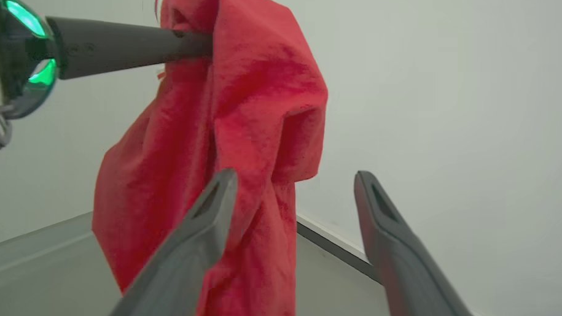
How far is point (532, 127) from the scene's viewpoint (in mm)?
516

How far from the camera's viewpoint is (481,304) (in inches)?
25.43

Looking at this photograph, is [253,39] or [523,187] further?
[523,187]

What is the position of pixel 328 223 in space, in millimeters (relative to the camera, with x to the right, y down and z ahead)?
(141, 196, 889)

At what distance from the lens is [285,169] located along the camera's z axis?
17.8 centimetres

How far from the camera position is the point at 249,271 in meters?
0.170

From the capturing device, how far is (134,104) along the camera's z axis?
2.525 ft

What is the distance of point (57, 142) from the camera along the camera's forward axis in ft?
2.176

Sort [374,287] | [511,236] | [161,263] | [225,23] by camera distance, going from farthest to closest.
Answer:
1. [374,287]
2. [511,236]
3. [225,23]
4. [161,263]

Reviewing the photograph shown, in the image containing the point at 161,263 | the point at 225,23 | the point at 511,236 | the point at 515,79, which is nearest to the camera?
the point at 161,263

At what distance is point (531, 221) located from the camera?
54.9cm

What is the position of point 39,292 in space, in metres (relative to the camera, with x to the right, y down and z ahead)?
(-0.466, 0.259, 0.582)

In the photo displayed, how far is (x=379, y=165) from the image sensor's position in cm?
73.7

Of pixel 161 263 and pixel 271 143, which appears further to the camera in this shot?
pixel 271 143

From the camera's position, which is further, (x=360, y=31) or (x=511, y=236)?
(x=360, y=31)

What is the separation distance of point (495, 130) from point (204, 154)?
0.605 meters

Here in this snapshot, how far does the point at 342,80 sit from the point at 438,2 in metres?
0.266

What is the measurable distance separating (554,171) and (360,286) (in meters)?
0.508

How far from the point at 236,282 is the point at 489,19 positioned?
63.0 cm

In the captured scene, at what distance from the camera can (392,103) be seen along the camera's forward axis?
681mm

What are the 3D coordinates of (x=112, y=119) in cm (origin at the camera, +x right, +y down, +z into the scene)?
(-40.4, -9.1, 73.8)

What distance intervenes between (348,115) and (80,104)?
24.27 inches

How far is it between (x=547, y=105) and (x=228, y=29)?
0.605m
